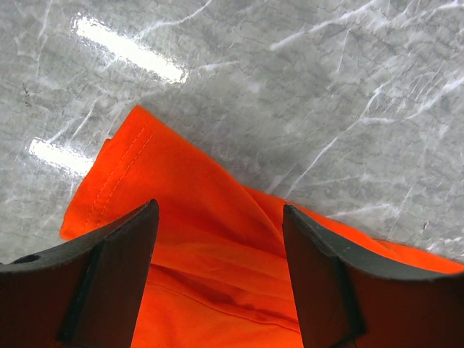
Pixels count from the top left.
Measure the sideways offset of the orange cloth at pixel 210,240 from the jaws. Report lengths in cm. Tell me briefly.
Roughly 0.8 cm to the left for the orange cloth at pixel 210,240.

what is distance of the orange cloth at pixel 210,240 to the camera
Report lengths in cm. Tell me briefly.
It's 18.9 cm away.

